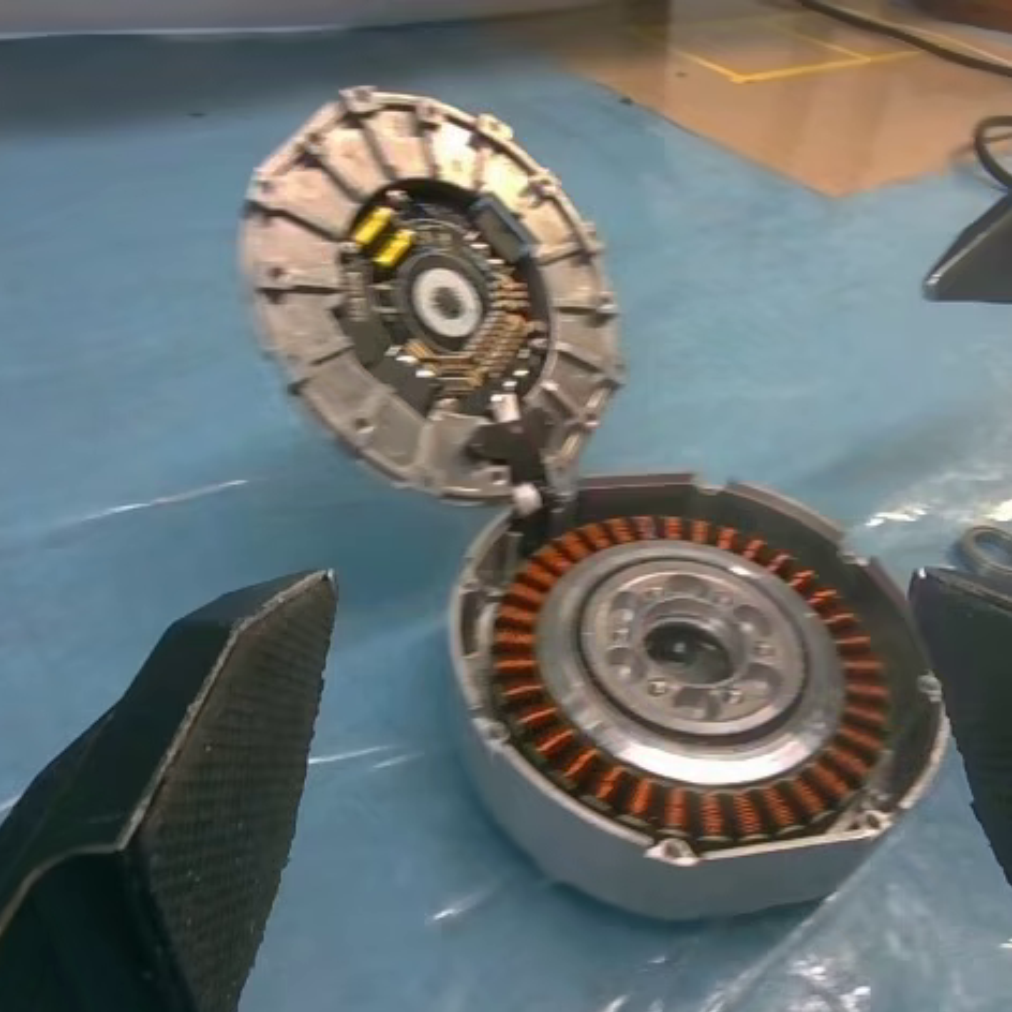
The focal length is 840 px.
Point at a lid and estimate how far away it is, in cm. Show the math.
Pixel: (434, 301)
Opposite edges: (287, 140), (579, 452)
Size in pixels = √((579 - 287)² + (452 - 140)²) = 427 px
True size ≈ 8.8 cm
Distance from the camera = focal length · true size / size in pixels = 840 · 8.8 / 427 = 17.3 cm
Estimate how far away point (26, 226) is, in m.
0.316
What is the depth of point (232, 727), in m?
0.072
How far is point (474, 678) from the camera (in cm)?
15.4
